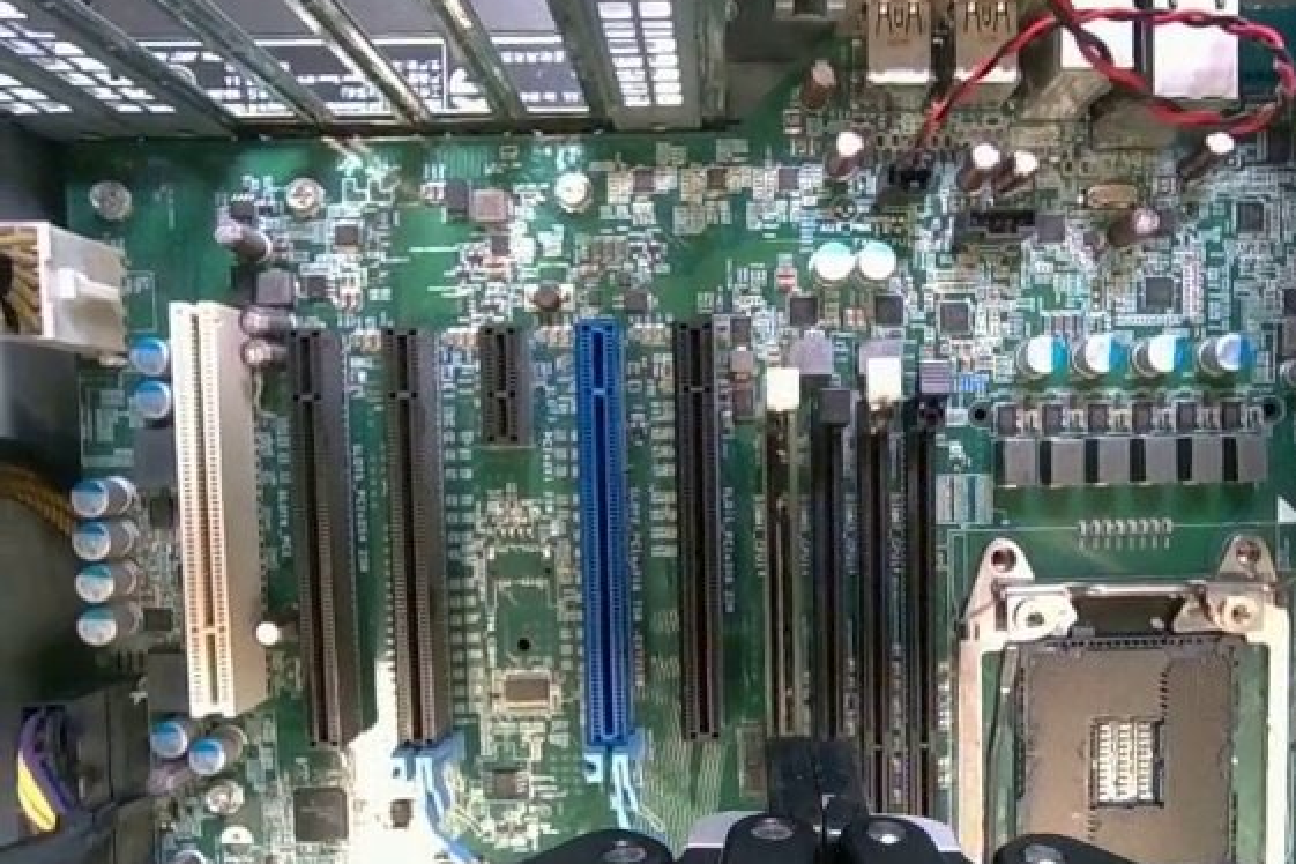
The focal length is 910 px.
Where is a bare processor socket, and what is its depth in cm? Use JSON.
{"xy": [1130, 756], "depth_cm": 20.7}
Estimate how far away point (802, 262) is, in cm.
20.1
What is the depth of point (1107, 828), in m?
0.207
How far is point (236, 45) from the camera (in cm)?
15.9
